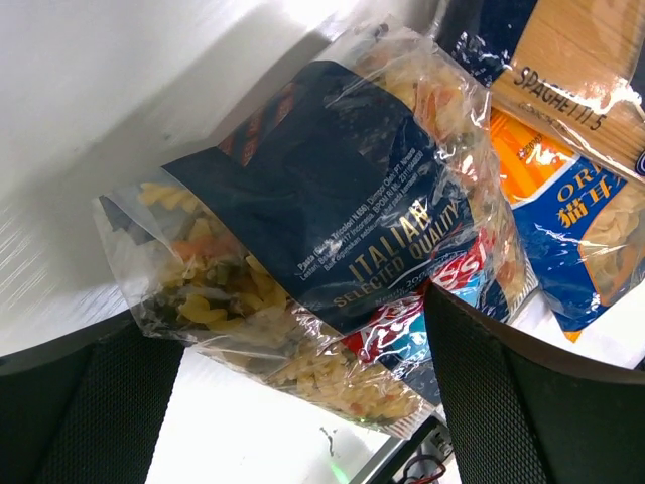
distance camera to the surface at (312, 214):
4.3 inches
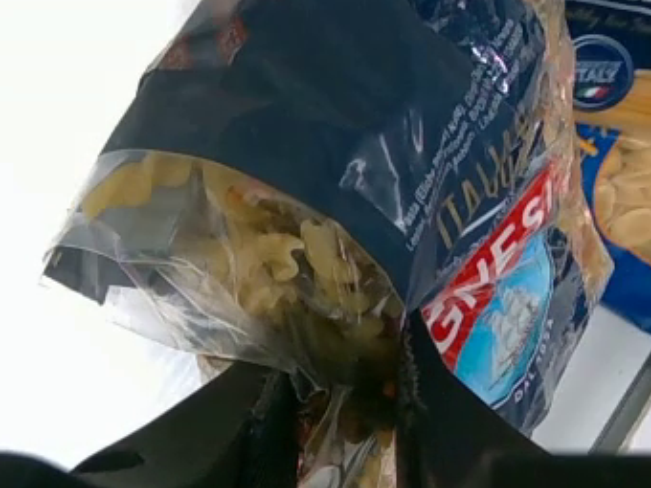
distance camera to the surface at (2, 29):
12.1 inches
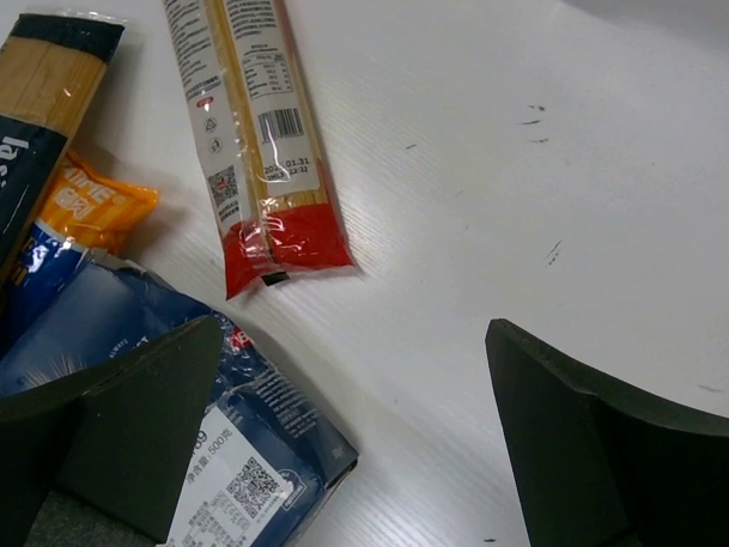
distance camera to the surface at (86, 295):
10.8 inches
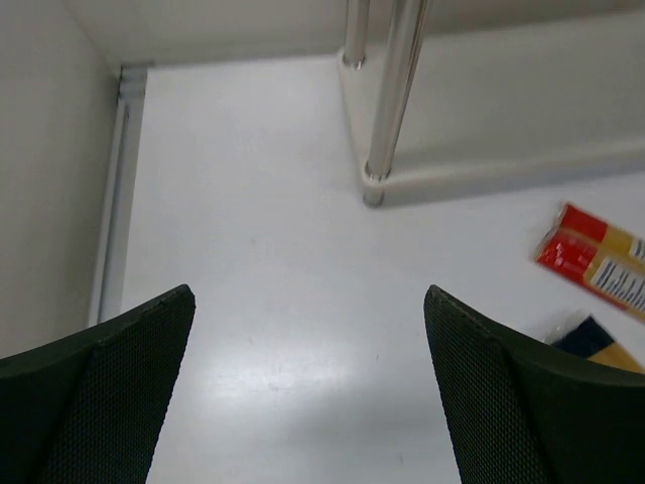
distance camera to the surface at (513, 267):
18.1 inches
